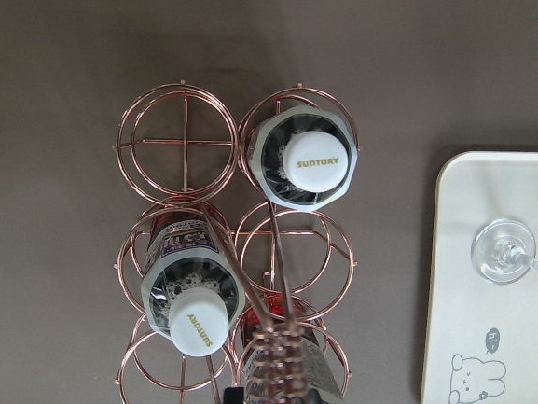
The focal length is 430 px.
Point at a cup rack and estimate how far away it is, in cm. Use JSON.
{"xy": [281, 334], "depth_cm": 16.6}
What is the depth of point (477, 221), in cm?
44.7
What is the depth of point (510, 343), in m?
0.466
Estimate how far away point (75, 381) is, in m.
0.438
